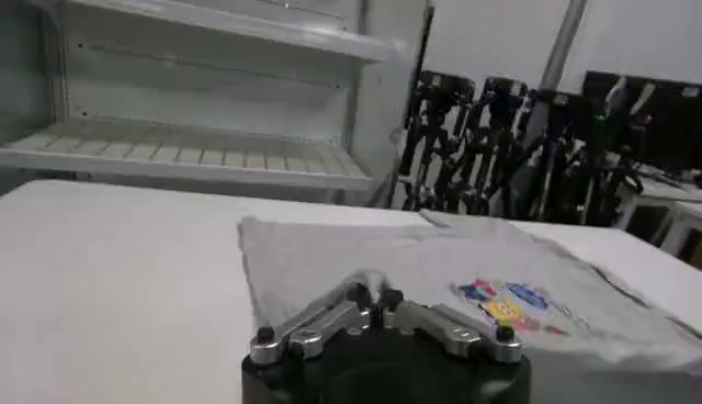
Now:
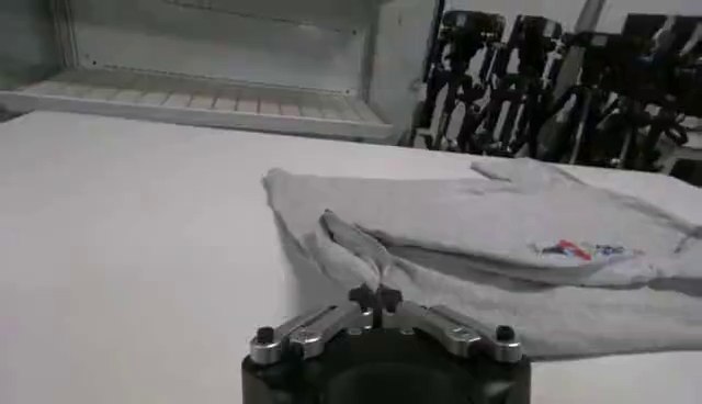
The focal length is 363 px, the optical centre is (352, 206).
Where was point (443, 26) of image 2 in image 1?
[421, 83]
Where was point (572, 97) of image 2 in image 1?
[539, 147]
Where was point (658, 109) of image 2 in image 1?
[618, 158]
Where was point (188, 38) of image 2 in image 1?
[177, 91]
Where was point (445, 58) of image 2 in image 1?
[422, 114]
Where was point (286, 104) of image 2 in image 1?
[272, 156]
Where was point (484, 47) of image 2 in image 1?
[457, 105]
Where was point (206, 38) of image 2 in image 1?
[195, 91]
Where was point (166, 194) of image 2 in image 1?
[160, 273]
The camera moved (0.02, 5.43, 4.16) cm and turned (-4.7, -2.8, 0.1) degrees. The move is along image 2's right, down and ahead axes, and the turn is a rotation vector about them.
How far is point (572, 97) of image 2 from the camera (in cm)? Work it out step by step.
In image 1: (539, 147)
Lens distortion: small
Without the rotation = (539, 147) rotated by (4.7, 2.8, -0.1) degrees = (565, 114)
Disparity in y = 114 - 97 = 17 px
Pixels from centre = 114 - 206 = -92 px
Depth = (focal length × move down - pixels from centre × move ahead) / disparity = (363 × 5.43 - (-92) × 4.16) / 17 = (1971.09 - (-382.72)) / 17 = 2353.81 / 17 = 138.5 cm
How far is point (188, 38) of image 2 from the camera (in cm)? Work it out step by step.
In image 1: (177, 91)
Lens distortion: small
Without the rotation = (177, 91) rotated by (4.7, 2.8, -0.1) degrees = (193, 61)
Disparity in y = 61 - 38 = 23 px
Pixels from centre = 61 - 206 = -145 px
Depth = (focal length × move down - pixels from centre × move ahead) / disparity = (363 × 5.43 - (-145) × 4.16) / 23 = (1971.09 - (-603.2)) / 23 = 2574.29 / 23 = 111.9 cm
